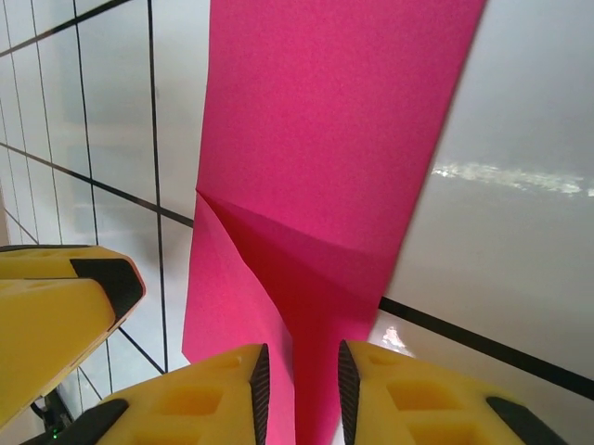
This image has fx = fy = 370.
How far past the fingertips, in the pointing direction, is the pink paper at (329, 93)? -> Roughly 0.04 m.
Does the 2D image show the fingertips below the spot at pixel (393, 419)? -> No.
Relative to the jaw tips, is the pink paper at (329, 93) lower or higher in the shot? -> Higher.
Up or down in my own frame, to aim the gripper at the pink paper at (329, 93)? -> Up.
